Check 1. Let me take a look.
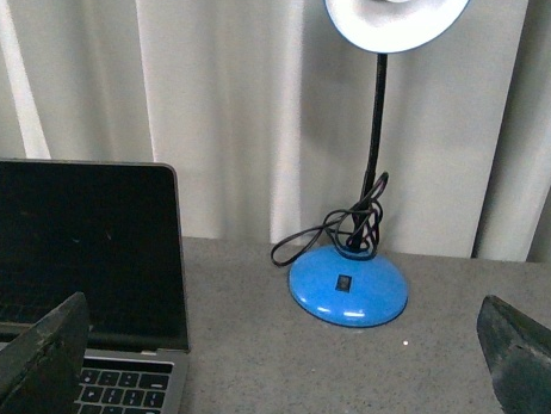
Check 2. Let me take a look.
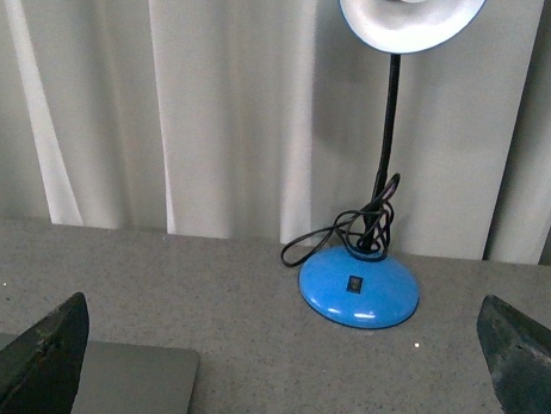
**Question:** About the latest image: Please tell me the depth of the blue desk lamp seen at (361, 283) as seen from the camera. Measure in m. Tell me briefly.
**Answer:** I'd say 0.545m.

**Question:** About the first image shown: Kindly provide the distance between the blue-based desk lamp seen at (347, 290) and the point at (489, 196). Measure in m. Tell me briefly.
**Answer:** Around 0.234m, point to point.

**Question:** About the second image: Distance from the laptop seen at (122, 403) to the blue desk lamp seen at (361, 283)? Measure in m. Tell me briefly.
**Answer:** Estimated: 0.282m.

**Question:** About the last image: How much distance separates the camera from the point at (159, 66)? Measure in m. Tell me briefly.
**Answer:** I'd say 0.535m.

